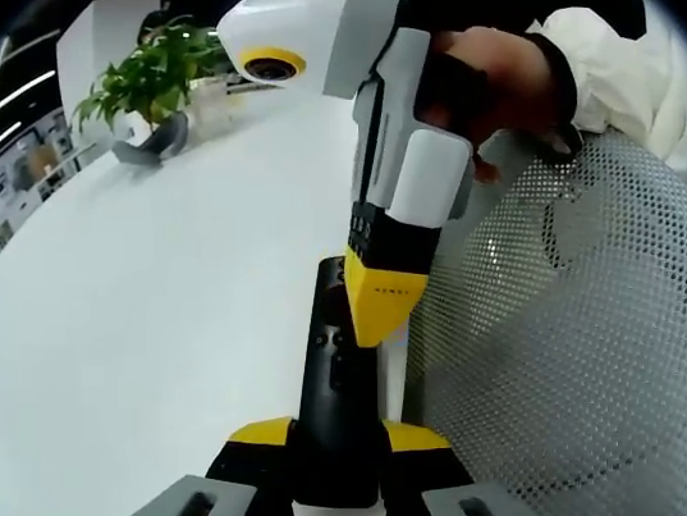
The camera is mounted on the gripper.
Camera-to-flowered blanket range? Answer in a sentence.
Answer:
I don't see any flowered blanket in this image.
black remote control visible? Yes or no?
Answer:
yes
